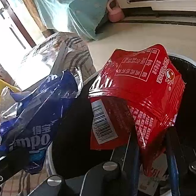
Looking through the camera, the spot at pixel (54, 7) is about 74.8 inches away.
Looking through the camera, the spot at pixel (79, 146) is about 9.7 inches away.
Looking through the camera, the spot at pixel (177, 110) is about 4.3 inches away.
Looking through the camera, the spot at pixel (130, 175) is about 3.0 inches away.
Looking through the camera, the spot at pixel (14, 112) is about 6.3 inches away.
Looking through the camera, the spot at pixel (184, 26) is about 45.2 inches away.
